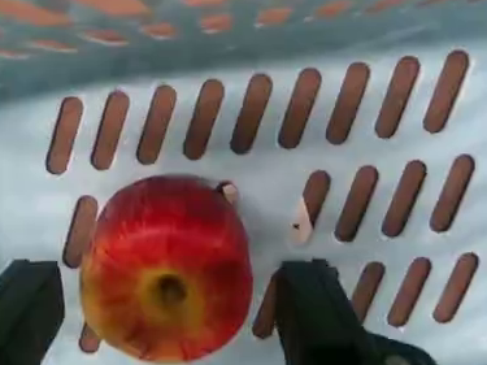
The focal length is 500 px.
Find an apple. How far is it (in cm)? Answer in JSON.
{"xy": [165, 272], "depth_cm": 17.8}
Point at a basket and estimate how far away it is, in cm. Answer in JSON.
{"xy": [361, 44], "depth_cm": 22.1}
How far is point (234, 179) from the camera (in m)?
0.233
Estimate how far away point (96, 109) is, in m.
0.232
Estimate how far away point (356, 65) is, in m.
0.223
